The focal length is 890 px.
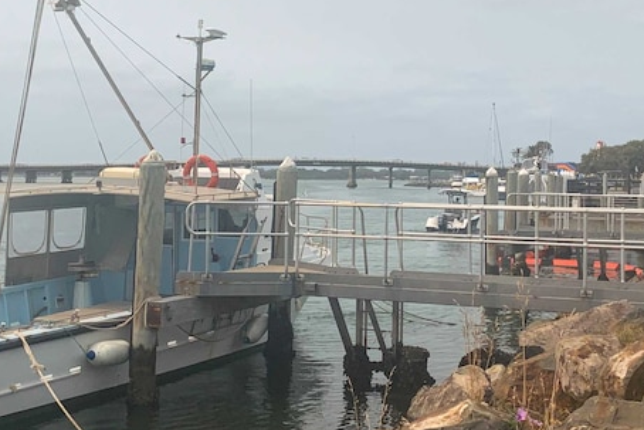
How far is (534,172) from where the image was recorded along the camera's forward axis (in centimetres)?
3417

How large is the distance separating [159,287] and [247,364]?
3852 millimetres

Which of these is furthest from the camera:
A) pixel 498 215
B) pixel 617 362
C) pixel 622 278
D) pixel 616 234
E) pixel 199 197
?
pixel 498 215

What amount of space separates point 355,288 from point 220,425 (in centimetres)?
327

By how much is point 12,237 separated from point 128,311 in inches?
116

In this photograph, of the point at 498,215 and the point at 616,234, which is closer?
the point at 616,234

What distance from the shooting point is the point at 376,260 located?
119 ft

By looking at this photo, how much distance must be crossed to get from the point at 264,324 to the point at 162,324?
18.0ft

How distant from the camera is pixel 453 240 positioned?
40.9 feet

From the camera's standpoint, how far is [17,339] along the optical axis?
13.9m

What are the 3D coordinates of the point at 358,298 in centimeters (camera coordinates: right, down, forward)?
(63, 145, 1544)

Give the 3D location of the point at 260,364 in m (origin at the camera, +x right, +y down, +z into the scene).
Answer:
(-1.38, 3.32, 19.97)

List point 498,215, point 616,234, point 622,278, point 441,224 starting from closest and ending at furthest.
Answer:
point 622,278
point 616,234
point 498,215
point 441,224

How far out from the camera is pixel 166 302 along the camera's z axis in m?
15.6

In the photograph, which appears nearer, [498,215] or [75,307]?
[75,307]

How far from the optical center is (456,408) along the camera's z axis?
626cm

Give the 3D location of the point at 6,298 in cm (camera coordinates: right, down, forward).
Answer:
(-600, 159, 1694)

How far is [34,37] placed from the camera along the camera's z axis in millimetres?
17914

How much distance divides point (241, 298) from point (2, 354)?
4722 mm

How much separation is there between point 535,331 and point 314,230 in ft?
18.3

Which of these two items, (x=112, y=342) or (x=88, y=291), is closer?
(x=112, y=342)

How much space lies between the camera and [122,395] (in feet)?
52.5

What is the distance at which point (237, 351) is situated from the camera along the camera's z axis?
65.1 ft
